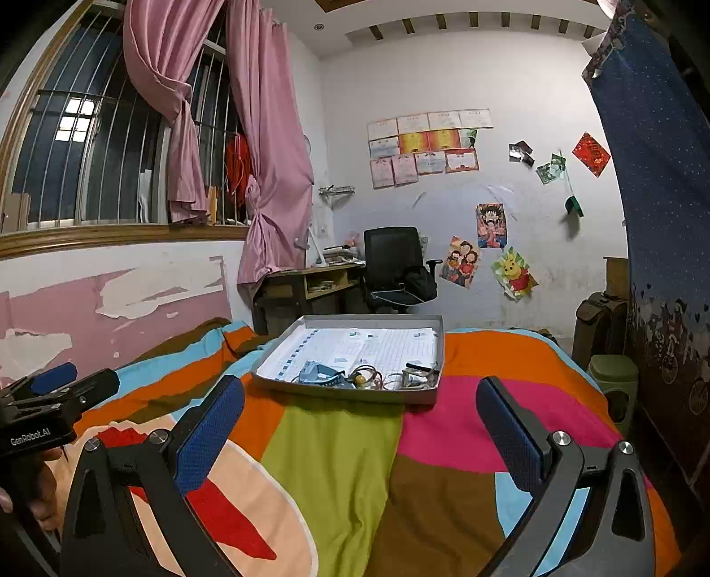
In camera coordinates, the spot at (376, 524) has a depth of 0.225 m.
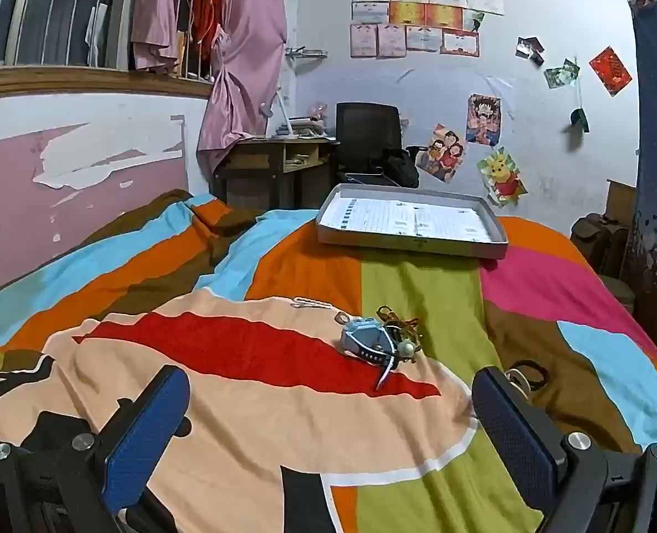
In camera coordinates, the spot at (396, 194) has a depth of 0.771 m.
